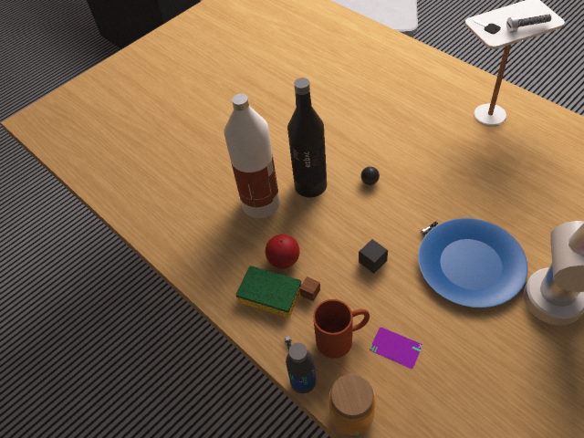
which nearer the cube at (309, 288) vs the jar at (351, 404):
the jar
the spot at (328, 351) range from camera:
1.044 meters
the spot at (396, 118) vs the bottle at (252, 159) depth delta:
0.309 meters
